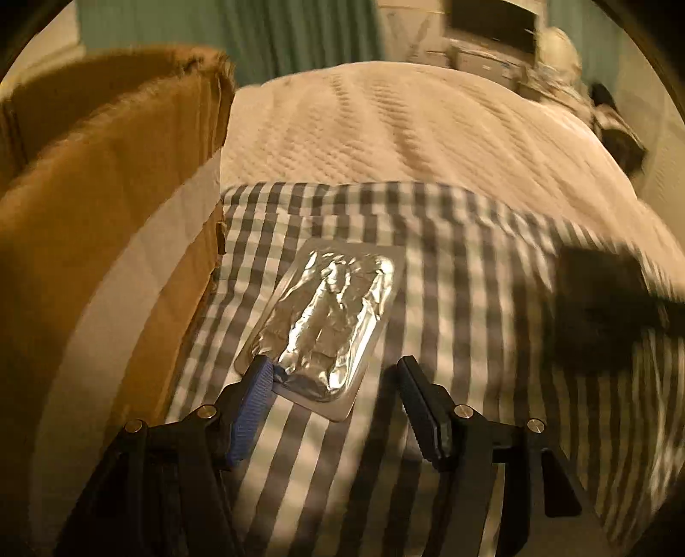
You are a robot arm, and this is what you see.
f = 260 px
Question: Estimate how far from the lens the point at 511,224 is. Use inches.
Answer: about 5.9 in

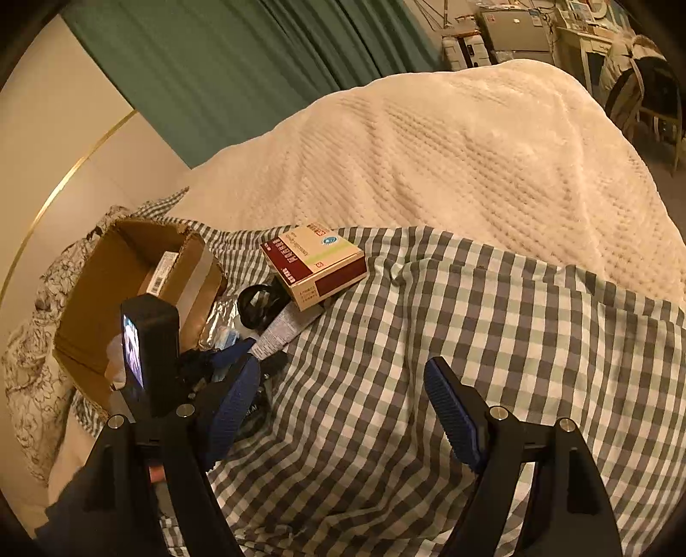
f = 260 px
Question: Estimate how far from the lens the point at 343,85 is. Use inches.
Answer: about 74.0 in

